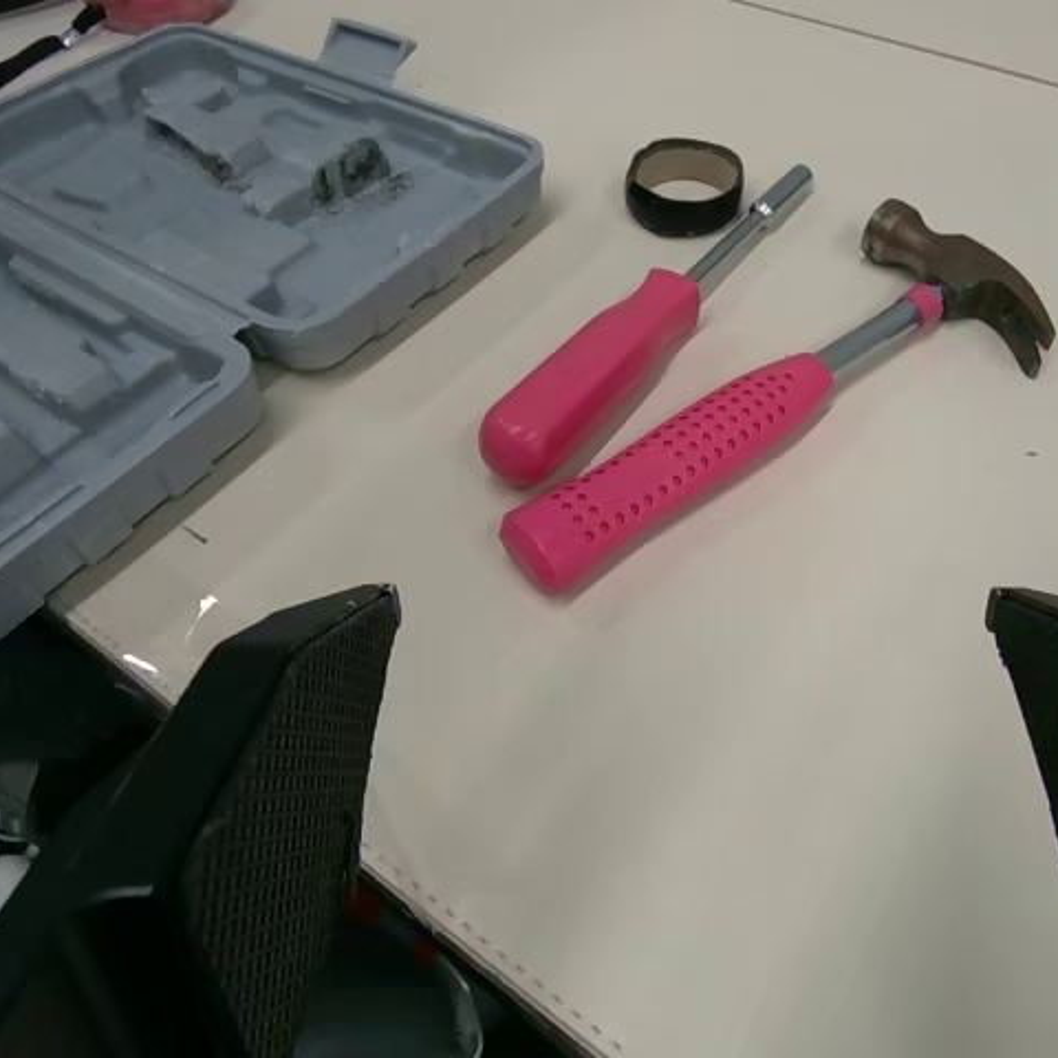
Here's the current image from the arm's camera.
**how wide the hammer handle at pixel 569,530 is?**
0.019m

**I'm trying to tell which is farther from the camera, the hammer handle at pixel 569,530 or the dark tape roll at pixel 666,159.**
the dark tape roll

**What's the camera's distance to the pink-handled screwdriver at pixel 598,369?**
0.227m

